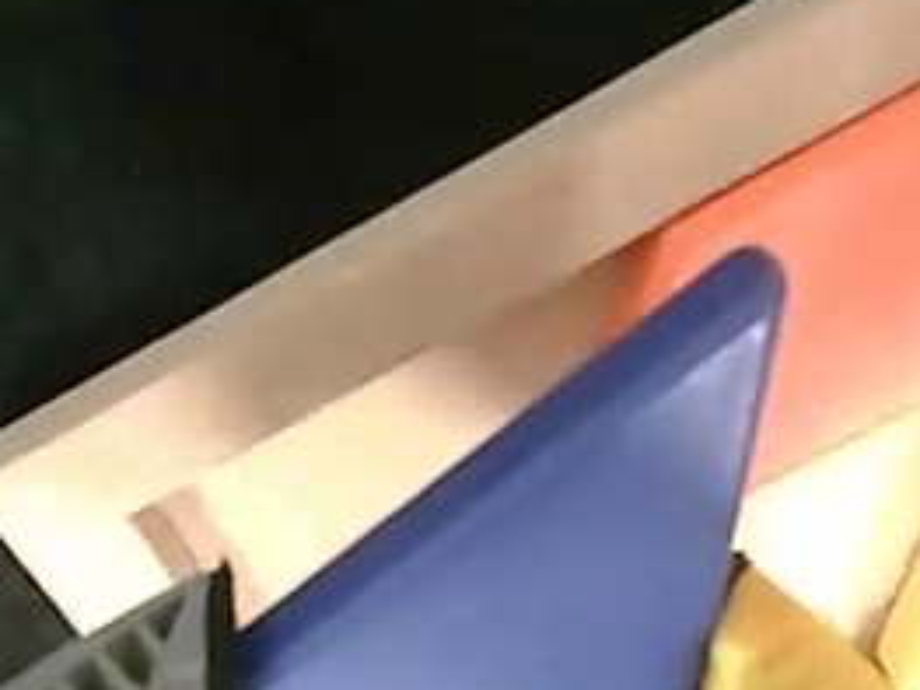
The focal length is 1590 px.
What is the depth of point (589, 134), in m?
0.126
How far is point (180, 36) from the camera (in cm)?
12.2
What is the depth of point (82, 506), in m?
0.138
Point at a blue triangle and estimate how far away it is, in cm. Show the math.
Location: (477, 681)
Endpoints: (332, 567), (703, 652)
Apparent size = sqrt((703 - 332)**2 + (652 - 567)**2) = 381 px
True size ~ 2.7 cm
Distance from the camera = focal length * true size / apparent size = 1590 * 2.7 / 381 = 11.3 cm
